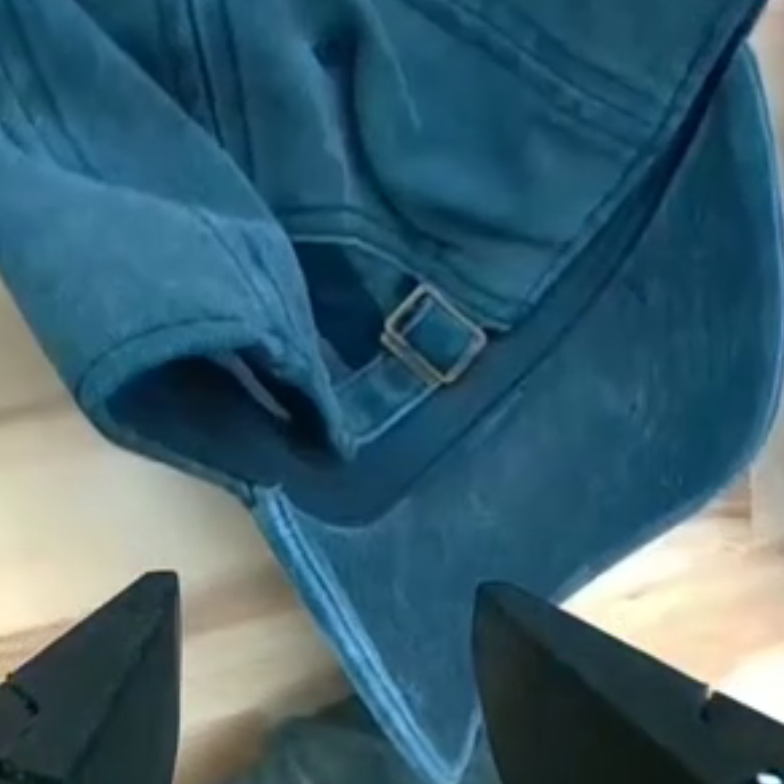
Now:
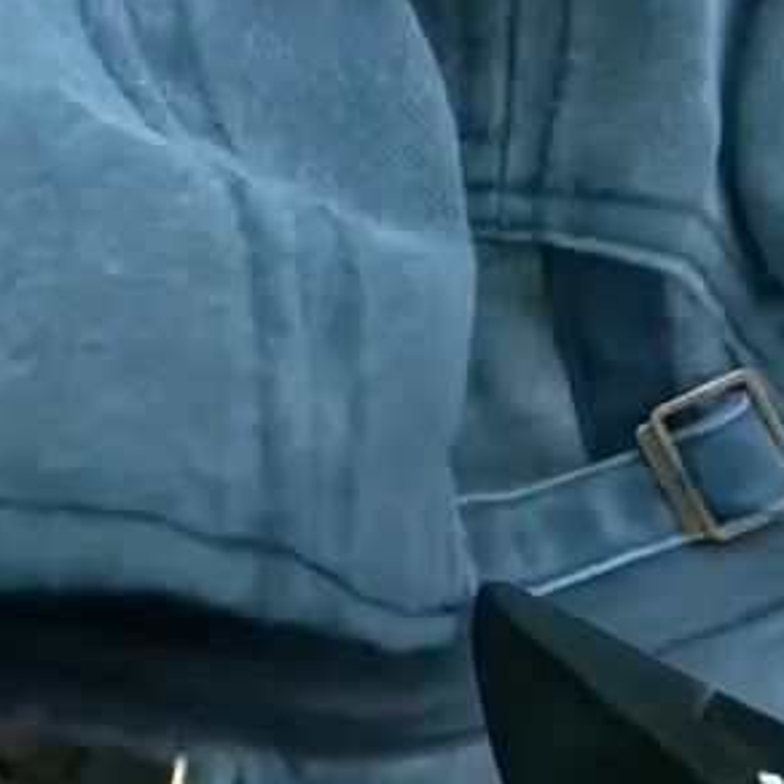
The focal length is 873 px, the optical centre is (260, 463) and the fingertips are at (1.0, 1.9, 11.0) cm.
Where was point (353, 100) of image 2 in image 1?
[189, 175]
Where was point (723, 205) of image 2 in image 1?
[368, 197]
